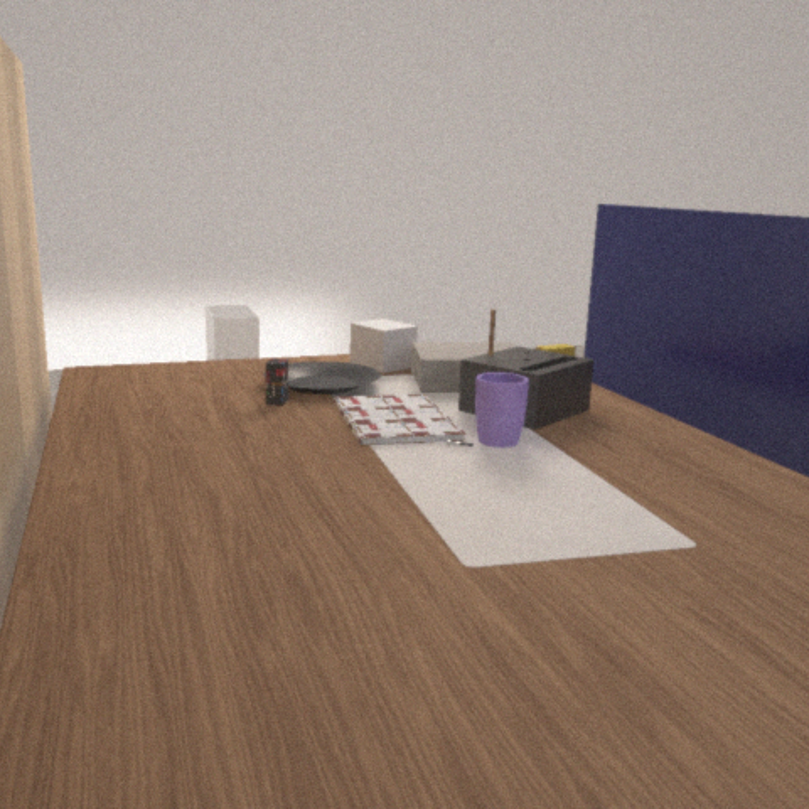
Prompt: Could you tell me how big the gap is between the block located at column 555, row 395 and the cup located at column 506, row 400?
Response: Around 0.04 metres

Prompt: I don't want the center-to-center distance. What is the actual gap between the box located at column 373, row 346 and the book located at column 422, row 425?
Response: Around 0.18 metres

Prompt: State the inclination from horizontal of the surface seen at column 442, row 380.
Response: Around 90 degrees

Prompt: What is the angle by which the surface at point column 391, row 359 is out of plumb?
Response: Around 0 degrees

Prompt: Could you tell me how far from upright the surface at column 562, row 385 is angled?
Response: Around 0 degrees

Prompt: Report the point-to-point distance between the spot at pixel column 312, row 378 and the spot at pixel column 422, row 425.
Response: Around 0.31 metres

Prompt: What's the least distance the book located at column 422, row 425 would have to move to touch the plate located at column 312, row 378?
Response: Around 0.02 metres

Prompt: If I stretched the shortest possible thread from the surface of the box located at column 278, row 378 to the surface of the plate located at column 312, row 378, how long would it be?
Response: Around 0.01 metres

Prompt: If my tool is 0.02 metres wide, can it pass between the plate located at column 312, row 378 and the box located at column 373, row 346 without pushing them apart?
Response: Yes

